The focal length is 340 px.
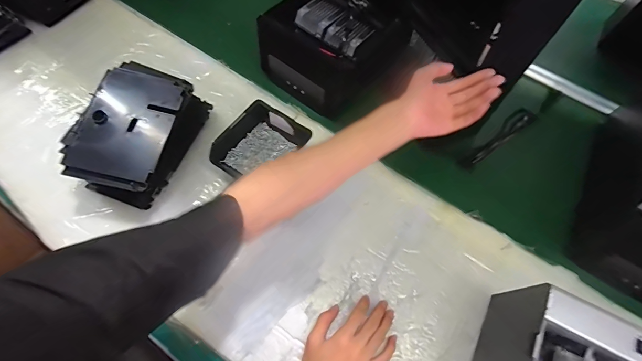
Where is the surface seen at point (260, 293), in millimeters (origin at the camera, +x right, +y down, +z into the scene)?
(-88, 166, 495)

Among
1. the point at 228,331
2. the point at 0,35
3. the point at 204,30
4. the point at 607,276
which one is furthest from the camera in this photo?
the point at 204,30

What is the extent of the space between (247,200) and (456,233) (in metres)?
0.355

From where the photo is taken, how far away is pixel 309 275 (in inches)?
20.15

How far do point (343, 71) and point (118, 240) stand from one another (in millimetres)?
454

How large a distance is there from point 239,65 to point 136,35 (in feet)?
1.883

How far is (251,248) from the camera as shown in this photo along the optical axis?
0.512m

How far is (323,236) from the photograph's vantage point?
21.00 inches

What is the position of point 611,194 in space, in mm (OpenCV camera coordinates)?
(461, 23, 534)

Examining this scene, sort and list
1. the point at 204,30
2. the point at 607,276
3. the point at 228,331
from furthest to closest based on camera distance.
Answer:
the point at 204,30 > the point at 607,276 > the point at 228,331

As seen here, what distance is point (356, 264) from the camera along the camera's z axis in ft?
1.713

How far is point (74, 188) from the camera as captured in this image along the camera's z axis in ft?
1.827

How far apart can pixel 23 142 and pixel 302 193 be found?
0.555m

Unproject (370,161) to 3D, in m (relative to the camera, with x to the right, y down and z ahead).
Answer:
(0.062, -0.023, 0.425)

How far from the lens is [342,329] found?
1.473 ft

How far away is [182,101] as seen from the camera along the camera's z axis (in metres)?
0.529

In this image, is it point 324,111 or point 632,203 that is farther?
point 324,111

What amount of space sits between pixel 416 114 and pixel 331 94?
25.1cm

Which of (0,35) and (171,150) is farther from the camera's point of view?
(0,35)

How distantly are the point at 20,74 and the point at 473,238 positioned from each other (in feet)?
2.893

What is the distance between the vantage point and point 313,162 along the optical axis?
1.312 ft

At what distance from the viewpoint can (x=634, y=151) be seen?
1.751ft

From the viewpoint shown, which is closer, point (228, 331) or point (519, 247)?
point (228, 331)
